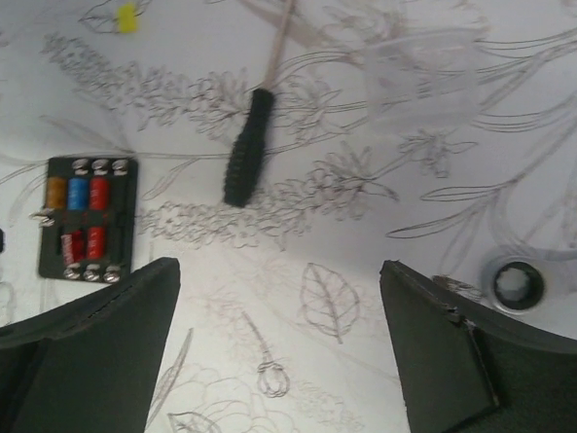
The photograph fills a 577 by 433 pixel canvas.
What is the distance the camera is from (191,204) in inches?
9.88

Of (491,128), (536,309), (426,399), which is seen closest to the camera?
(426,399)

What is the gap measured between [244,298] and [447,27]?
206 millimetres

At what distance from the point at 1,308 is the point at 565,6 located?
41.5cm

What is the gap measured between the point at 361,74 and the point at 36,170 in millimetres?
238

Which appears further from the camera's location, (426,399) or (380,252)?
(380,252)

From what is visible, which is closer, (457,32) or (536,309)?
(536,309)

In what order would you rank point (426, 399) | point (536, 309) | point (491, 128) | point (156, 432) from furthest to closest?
point (156, 432)
point (491, 128)
point (536, 309)
point (426, 399)

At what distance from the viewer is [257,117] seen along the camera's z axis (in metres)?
0.234

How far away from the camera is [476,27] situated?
0.227 meters

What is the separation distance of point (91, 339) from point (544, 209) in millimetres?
231

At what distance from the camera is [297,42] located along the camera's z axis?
24.6cm

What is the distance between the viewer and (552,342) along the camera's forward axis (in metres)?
0.076

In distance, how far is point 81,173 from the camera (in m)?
0.259

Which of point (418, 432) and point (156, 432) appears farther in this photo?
point (156, 432)

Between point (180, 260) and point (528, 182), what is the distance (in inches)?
8.47

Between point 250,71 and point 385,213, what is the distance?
126 millimetres

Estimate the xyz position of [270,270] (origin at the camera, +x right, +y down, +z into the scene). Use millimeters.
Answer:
(-12, 33, 239)

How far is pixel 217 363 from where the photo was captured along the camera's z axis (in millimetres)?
240

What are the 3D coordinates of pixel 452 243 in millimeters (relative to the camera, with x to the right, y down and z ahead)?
(95, 16, 221)

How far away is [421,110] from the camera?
0.752ft

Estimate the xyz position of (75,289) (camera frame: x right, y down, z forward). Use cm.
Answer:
(-14.8, 5.1, 26.2)

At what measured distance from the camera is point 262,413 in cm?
23.3
